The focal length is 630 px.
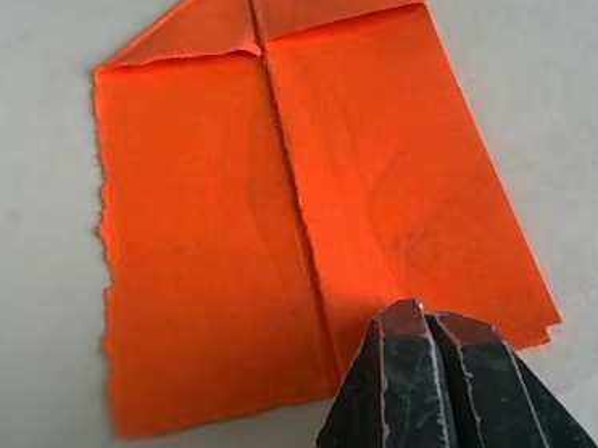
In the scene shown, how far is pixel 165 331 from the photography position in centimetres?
11.2

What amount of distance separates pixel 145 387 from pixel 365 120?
66mm

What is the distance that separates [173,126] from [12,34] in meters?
0.045

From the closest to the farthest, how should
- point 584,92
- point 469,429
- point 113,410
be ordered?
1. point 469,429
2. point 113,410
3. point 584,92

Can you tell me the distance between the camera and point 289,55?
139 millimetres

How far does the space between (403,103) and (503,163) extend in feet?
0.080

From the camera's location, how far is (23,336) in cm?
11.3

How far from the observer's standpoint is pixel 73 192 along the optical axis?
0.417 feet

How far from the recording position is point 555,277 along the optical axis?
111 mm

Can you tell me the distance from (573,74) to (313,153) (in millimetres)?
61

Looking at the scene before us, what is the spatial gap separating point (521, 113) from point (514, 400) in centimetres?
8.0

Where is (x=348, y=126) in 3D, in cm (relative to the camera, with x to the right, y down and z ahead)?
(1.0, -2.0, 12.8)

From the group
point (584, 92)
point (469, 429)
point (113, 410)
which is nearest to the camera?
point (469, 429)

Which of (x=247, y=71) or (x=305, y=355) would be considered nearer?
(x=305, y=355)

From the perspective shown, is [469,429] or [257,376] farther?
[257,376]

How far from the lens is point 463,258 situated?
11.2cm

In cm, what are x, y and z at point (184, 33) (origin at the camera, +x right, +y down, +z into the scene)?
(-2.4, -4.2, 14.4)

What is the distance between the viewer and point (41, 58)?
14.3 centimetres

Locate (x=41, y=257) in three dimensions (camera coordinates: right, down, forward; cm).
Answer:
(-4.6, 0.6, 12.1)

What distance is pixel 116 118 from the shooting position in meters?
0.135

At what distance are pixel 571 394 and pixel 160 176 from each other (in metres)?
0.086

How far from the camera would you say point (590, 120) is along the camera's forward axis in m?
0.128
